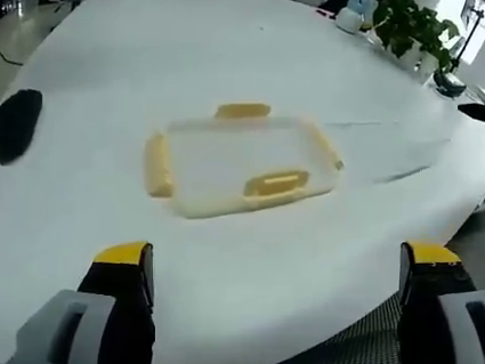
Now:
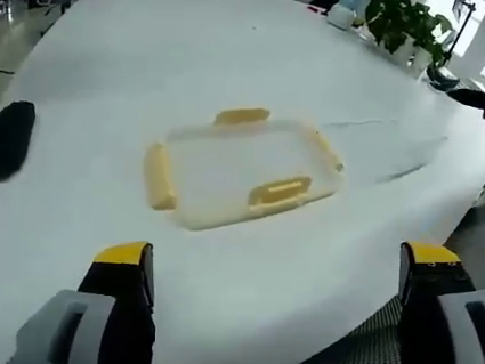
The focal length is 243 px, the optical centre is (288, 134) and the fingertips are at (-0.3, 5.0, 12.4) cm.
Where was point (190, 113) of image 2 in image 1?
[191, 107]
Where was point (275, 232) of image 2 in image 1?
[270, 224]
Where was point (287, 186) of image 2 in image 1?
[283, 179]
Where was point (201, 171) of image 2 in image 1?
[199, 162]
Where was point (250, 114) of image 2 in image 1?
[251, 109]
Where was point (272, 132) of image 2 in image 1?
[272, 128]
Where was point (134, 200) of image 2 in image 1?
[132, 188]
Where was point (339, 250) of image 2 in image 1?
[335, 246]
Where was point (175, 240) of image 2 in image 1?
[171, 229]
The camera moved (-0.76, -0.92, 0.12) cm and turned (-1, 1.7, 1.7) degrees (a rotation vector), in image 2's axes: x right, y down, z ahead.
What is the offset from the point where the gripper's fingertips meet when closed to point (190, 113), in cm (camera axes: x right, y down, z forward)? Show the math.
Same point in image 1: (191, 107)
Lens distortion: small
With the camera's turn undone = (191, 107) rotated by (1, -1.7, -1.7) degrees = (181, 105)
Disparity in x = 181 - 190 = -9 px, too small to triangulate
Depth by eye ≈ 26.2 cm
Right of the camera ≈ -11.3 cm
Down from the camera ≈ -2.4 cm
Offset = (right, down, depth) - fingertips = (-11.3, -2.4, 26.2) - (-0.3, 5.0, 12.4) = (-11.0, -7.4, 13.8) cm
Would the fingertips close on that exact spot? no
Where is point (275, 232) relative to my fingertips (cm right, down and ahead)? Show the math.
Same point in image 1: (270, 224)
Lens distortion: too large to triangulate
Depth by eye ≈ 19.1 cm
Right of the camera ≈ -1.0 cm
Down from the camera ≈ 8.2 cm
Offset = (right, down, depth) - fingertips = (-1.0, 8.2, 19.1) - (-0.3, 5.0, 12.4) = (-0.7, 3.2, 6.7) cm
Would the fingertips close on that exact spot? no
